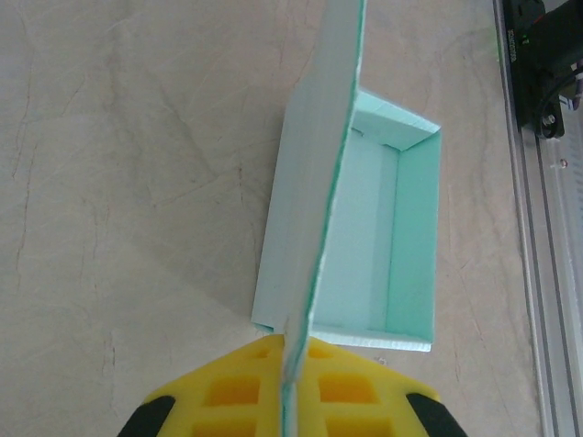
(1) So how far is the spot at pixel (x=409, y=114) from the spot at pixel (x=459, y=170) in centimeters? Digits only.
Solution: 11.6
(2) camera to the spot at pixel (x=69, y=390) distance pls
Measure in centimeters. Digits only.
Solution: 16.4
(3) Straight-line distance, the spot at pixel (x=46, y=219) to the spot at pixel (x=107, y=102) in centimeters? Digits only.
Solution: 7.4
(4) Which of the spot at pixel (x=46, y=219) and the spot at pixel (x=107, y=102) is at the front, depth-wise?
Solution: spot at pixel (x=46, y=219)
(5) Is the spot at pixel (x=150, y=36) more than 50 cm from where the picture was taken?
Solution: No
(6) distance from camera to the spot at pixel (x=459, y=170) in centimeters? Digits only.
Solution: 32.7
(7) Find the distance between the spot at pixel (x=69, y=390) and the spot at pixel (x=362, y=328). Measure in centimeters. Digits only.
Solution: 16.9
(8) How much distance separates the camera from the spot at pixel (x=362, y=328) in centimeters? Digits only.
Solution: 24.0
